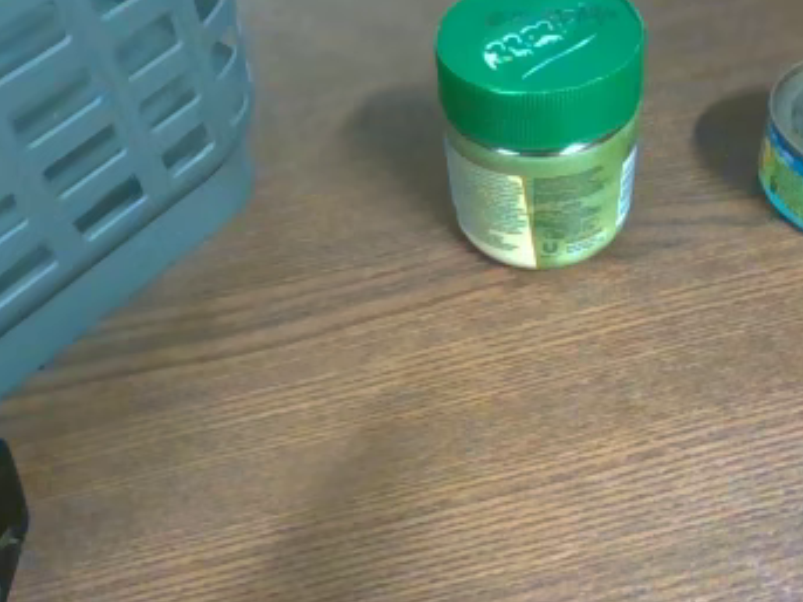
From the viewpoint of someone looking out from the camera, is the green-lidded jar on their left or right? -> Right.
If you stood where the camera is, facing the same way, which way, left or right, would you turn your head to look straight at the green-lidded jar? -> Right.
